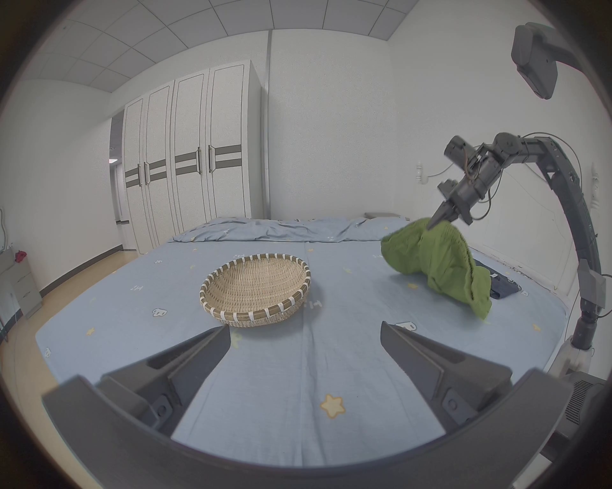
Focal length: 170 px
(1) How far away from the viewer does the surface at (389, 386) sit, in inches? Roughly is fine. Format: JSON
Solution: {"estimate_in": 8}
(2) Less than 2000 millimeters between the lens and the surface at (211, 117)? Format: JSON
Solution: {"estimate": true}
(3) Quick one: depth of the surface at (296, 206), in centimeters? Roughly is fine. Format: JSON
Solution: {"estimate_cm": 189}
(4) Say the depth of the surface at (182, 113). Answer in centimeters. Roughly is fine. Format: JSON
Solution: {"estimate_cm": 102}
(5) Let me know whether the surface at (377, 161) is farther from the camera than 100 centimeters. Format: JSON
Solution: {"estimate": true}
